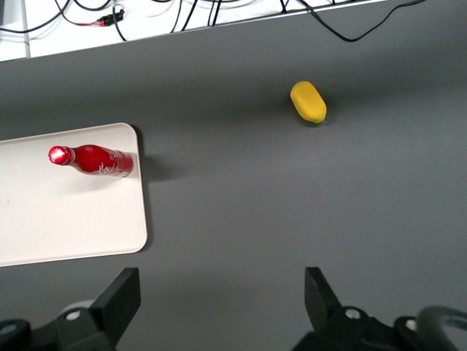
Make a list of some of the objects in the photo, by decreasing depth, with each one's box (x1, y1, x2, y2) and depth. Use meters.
1. beige tray: [0, 123, 147, 266], 0.592 m
2. yellow mango: [290, 81, 327, 124], 0.516 m
3. red bottle: [48, 145, 134, 177], 0.451 m

